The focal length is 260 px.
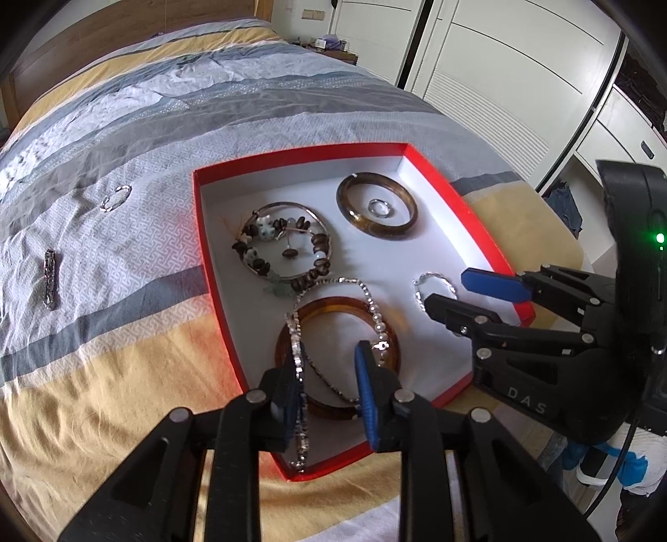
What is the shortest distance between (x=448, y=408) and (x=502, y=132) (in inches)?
45.85

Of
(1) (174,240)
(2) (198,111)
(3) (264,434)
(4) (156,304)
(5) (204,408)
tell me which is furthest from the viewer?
(2) (198,111)

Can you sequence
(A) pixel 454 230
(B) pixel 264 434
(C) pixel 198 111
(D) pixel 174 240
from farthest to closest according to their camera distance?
(C) pixel 198 111 > (A) pixel 454 230 > (D) pixel 174 240 > (B) pixel 264 434

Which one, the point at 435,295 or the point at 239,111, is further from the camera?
the point at 239,111

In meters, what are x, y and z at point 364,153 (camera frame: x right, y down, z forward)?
(0.032, -0.119, 0.218)

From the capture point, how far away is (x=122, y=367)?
0.384 ft

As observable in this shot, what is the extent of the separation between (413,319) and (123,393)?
0.204 metres

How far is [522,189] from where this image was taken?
31.9cm

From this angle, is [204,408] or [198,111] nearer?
[204,408]

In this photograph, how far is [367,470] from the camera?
0.377ft

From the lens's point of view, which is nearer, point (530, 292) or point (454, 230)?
point (530, 292)

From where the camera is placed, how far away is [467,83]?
77.9 cm

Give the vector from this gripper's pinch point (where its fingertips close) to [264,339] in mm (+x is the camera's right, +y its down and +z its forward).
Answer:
(-39, 0, 16)

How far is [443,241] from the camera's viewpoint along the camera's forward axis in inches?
8.56

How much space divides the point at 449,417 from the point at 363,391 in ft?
0.115

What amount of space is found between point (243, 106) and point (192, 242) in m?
0.255

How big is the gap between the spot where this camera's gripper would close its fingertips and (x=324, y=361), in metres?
0.021

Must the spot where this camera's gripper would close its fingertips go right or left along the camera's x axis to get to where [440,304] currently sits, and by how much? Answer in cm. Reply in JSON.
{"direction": "right", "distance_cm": 7.0}

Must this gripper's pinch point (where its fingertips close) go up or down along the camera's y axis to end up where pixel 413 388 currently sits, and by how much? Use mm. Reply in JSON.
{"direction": "down", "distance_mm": 35}

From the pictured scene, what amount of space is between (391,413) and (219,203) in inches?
7.47

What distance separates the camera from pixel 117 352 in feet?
0.395

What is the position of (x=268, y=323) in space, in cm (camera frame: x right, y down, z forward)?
(-3.8, 2.6, 15.2)

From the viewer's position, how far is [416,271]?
0.641 feet

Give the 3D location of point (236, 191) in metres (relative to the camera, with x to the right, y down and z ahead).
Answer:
(-0.076, -0.073, 0.190)

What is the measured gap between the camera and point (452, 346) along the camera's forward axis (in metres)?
0.169

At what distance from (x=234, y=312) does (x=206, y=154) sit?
17.9 centimetres

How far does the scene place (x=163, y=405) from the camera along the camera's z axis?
11.3 centimetres
